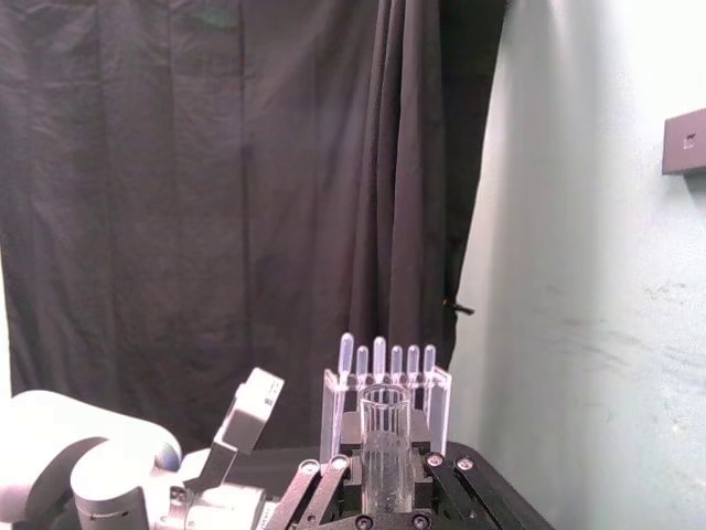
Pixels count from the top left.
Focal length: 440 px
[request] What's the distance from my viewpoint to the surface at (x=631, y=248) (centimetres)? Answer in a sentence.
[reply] From the lens, the surface at (x=631, y=248) is about 77.3 centimetres away.
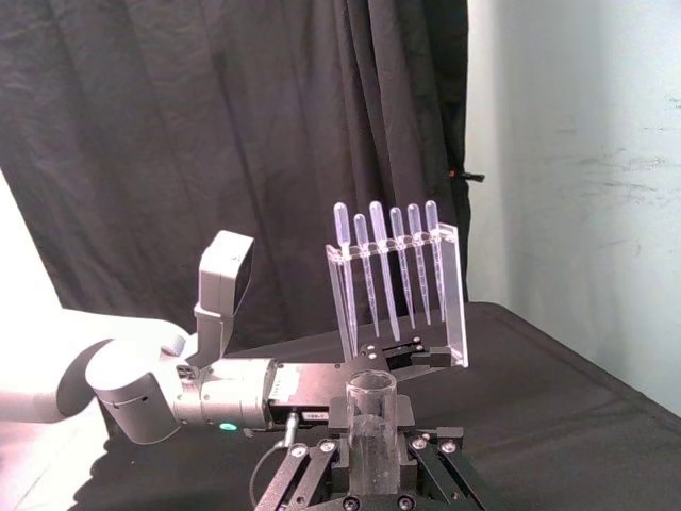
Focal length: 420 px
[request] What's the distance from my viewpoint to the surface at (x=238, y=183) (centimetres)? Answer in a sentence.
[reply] From the lens, the surface at (x=238, y=183) is about 113.6 centimetres away.
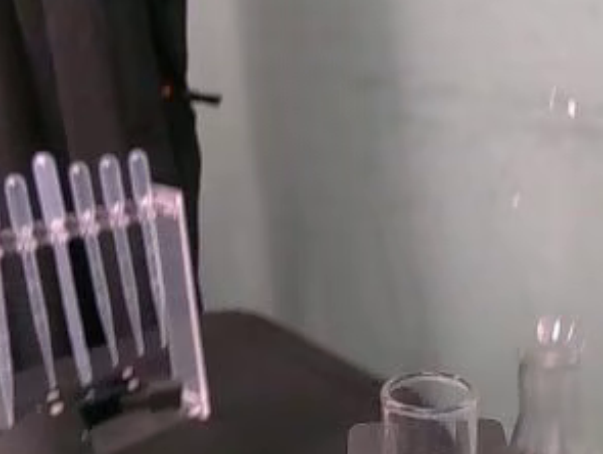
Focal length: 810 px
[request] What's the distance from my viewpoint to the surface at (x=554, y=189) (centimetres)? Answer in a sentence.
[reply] From the lens, the surface at (x=554, y=189) is about 83.3 centimetres away.
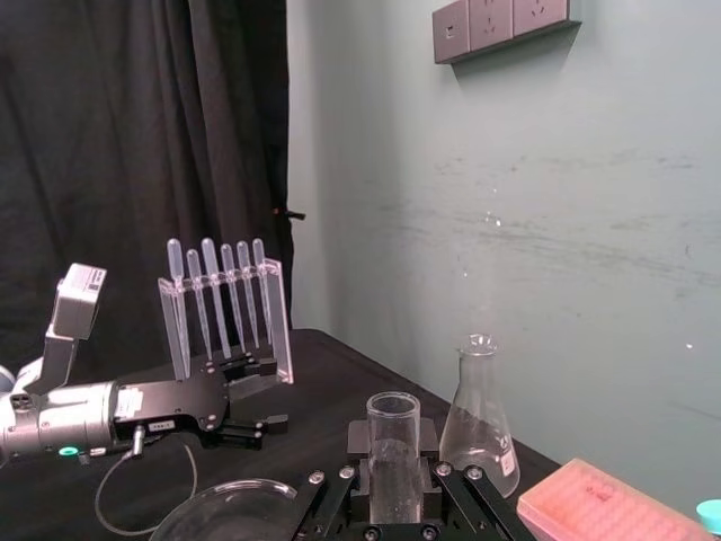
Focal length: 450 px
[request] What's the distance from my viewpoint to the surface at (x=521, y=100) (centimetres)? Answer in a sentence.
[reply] From the lens, the surface at (x=521, y=100) is about 71.5 centimetres away.
